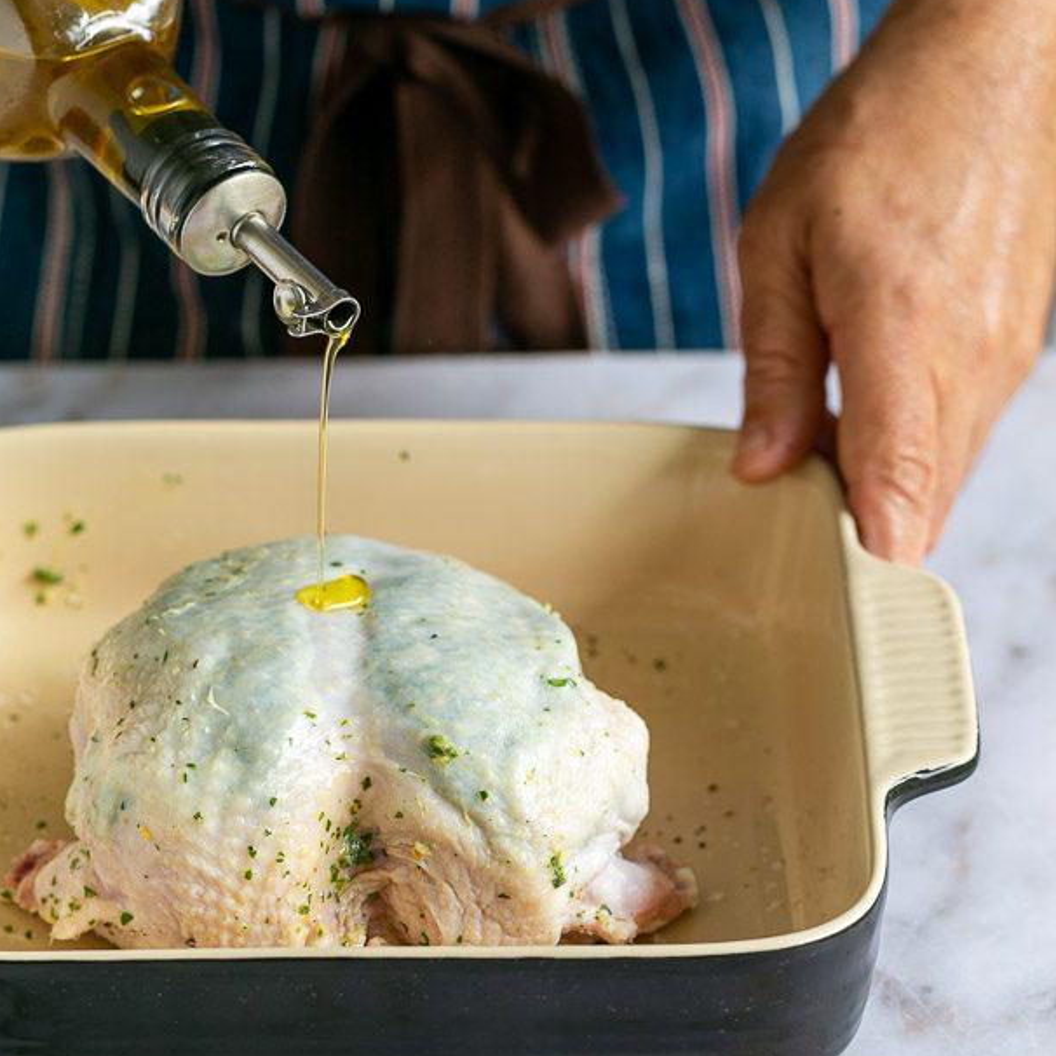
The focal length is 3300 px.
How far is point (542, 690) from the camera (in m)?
0.80
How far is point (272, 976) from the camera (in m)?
0.71
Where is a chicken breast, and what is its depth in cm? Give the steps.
Pixel: (349, 767)
Edge pixels: (77, 757), (642, 778)
Size in the image = √((642 − 77)² + (778 − 757)²) = 565 px
True size ≈ 13.5 cm
Depth = focal length × true size / size in the image = 3300 × 13.5 / 565 = 78.8 cm
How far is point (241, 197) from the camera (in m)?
0.78
